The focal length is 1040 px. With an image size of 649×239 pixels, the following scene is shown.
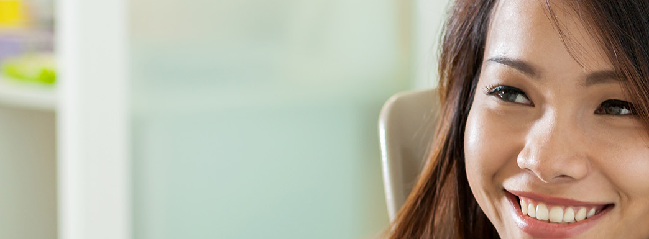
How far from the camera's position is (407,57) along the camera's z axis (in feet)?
8.23

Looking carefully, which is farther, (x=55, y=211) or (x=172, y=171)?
(x=55, y=211)

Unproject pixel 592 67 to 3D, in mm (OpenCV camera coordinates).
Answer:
(204, -39, 782)

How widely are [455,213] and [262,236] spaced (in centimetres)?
123

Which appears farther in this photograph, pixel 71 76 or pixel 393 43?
pixel 393 43

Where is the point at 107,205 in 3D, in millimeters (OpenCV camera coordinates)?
(-384, 153, 1873)

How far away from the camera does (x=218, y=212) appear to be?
6.81ft

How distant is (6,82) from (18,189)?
316 mm

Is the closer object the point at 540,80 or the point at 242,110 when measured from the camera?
the point at 540,80

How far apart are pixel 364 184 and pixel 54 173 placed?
74cm

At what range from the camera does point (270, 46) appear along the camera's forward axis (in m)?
2.14

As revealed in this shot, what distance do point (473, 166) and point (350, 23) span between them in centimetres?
152

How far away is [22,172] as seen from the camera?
2.45 m

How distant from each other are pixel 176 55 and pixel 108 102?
6.6 inches

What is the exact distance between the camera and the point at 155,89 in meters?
1.94

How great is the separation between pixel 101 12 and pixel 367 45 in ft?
2.50

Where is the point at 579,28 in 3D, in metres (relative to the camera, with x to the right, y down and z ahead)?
(0.20, -0.07, 0.79)

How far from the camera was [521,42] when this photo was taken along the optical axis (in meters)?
0.81

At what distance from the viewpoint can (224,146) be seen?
2.07 metres

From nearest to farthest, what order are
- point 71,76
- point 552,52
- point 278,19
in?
point 552,52, point 71,76, point 278,19

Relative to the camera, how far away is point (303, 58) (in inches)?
88.0

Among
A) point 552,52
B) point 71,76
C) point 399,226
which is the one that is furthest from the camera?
point 71,76

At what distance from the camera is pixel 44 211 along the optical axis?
8.25 ft
